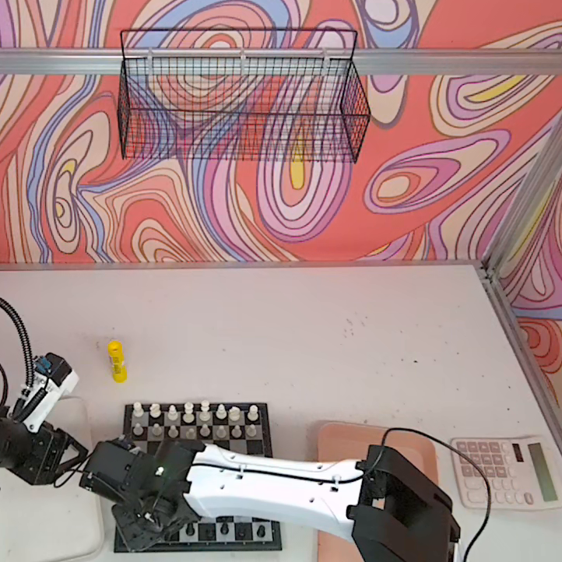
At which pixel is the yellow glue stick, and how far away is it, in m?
(115, 348), 0.985 m
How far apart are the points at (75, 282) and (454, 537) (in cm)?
91.7
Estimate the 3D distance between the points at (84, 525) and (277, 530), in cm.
29.6
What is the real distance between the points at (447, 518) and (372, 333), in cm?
62.4
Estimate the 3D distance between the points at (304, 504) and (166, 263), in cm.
82.3
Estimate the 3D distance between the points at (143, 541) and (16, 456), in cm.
20.8
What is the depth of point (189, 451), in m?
0.62
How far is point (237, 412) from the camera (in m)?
0.97
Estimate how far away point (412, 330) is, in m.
1.14
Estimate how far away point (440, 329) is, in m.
1.14
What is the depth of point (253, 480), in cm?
56.0
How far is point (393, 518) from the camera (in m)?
0.49
